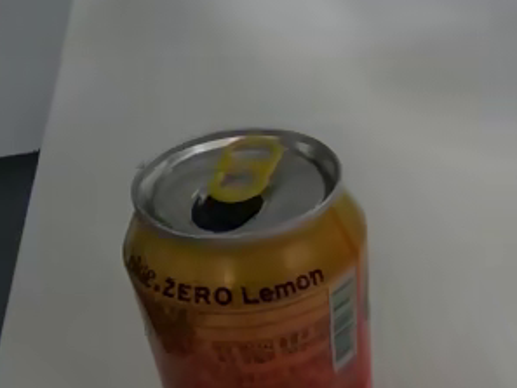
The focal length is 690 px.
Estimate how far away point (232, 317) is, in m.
0.168
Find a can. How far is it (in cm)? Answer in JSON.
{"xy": [251, 286], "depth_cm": 16.6}
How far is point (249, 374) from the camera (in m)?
0.179
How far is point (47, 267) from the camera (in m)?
0.363
